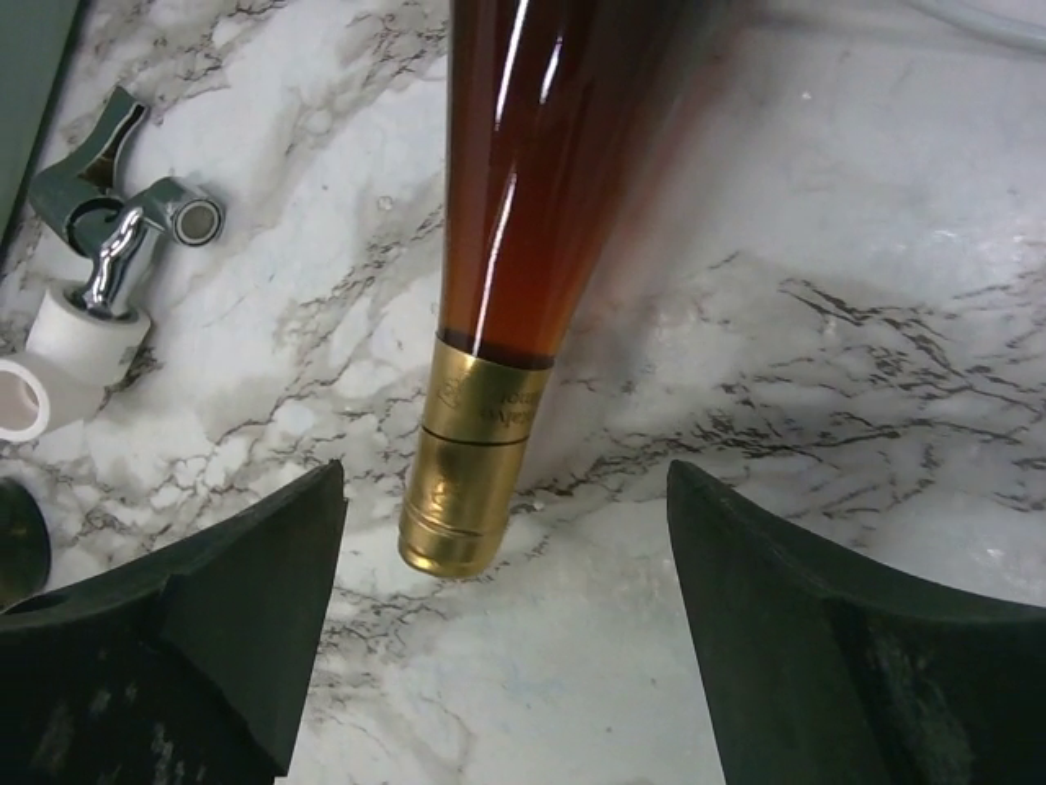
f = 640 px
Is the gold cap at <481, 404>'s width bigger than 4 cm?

No

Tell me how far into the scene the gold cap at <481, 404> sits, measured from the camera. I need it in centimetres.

15.0 cm

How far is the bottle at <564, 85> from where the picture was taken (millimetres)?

122 mm

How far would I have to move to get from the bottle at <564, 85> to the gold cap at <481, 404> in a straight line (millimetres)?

70 mm

